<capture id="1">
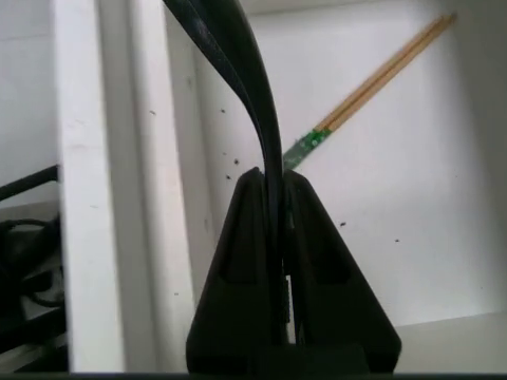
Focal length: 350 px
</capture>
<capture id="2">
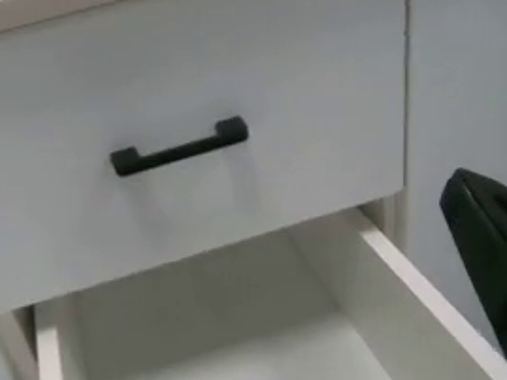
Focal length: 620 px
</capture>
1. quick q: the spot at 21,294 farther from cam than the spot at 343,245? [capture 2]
no
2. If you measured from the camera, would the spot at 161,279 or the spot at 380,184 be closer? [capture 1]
the spot at 161,279
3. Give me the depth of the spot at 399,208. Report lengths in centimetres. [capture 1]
27.3 centimetres
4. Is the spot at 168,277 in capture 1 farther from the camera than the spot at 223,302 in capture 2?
no
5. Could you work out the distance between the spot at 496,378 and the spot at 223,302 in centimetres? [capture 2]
34.3 centimetres
